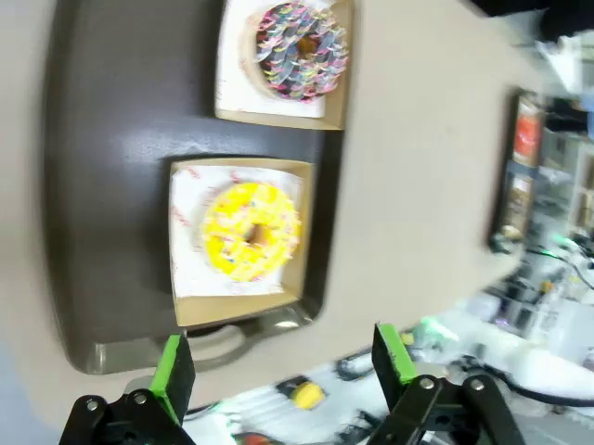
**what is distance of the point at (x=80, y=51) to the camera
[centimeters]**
20.3

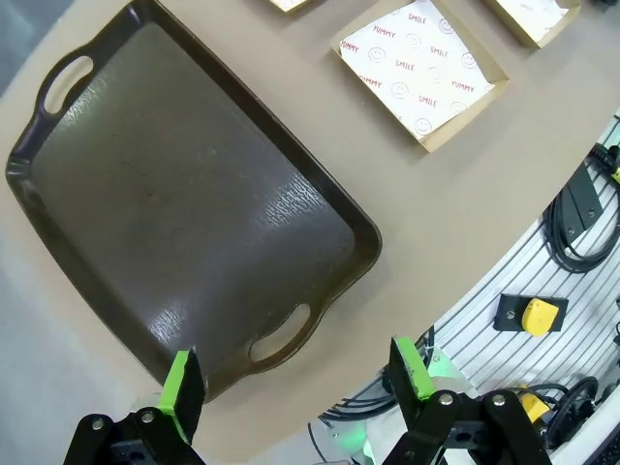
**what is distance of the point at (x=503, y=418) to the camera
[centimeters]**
7.9

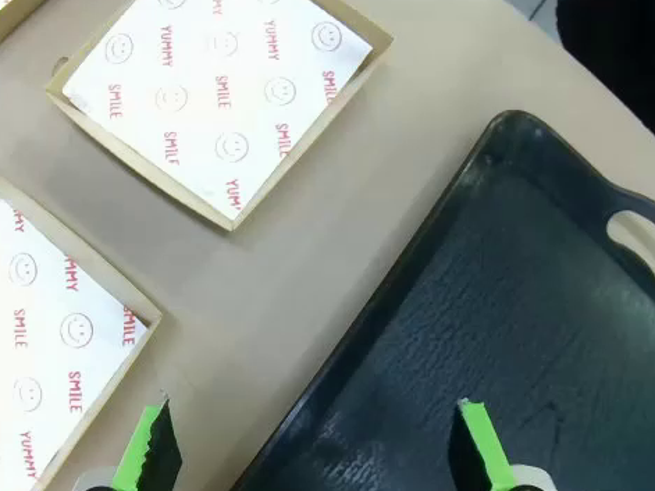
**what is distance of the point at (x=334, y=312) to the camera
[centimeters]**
25.8

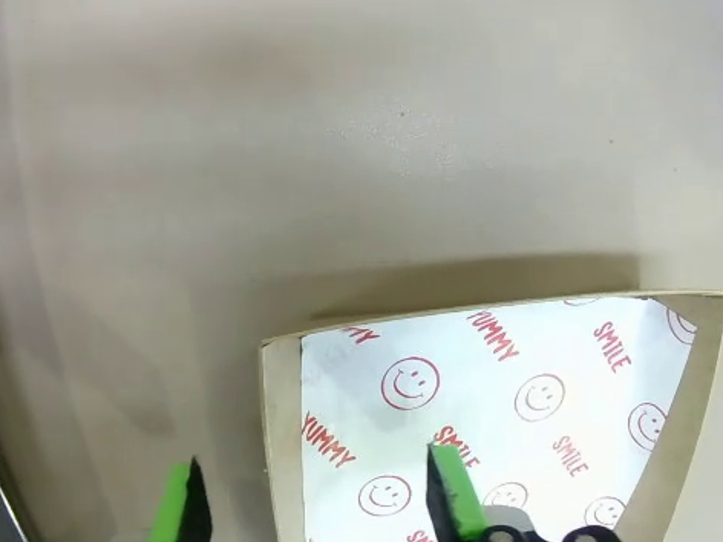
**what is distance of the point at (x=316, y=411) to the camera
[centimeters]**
16.1

